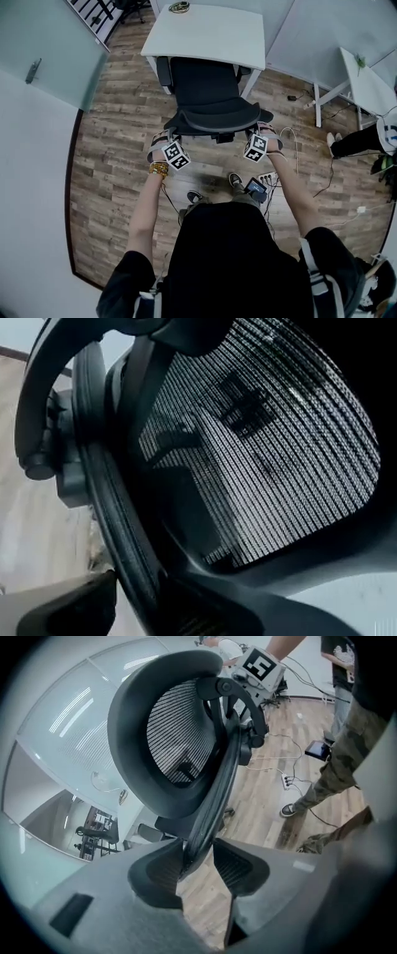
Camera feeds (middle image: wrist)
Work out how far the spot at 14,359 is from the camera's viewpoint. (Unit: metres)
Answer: 0.769
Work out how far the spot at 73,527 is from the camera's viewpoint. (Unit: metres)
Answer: 0.717
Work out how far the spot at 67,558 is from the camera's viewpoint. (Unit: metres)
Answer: 0.616
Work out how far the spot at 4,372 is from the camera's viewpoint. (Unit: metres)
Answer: 0.656
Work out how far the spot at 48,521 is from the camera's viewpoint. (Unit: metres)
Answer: 0.616
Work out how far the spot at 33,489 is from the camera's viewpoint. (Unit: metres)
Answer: 0.613
